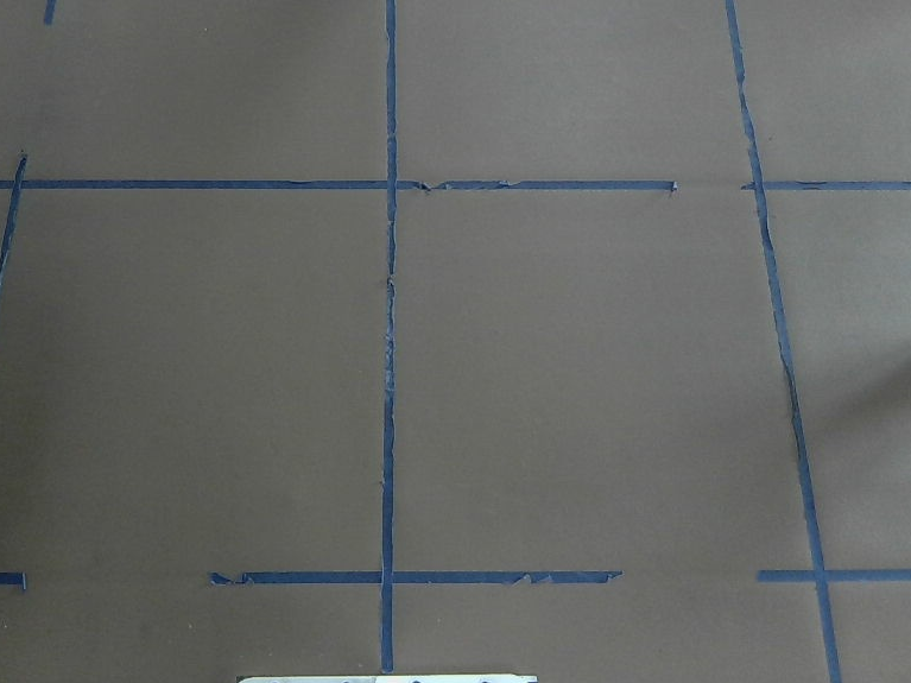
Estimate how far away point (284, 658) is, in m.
0.732
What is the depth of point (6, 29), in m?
0.967
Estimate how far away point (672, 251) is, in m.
0.870
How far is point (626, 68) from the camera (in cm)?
95.0
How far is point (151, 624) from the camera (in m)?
0.739
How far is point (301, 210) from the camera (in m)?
0.886
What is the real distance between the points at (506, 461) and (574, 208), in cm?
28.4
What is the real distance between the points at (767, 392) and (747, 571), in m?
0.174
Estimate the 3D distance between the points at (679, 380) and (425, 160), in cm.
35.3
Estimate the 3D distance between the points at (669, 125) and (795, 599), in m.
0.502
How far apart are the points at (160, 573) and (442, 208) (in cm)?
45.6
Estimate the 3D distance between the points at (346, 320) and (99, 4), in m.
0.494
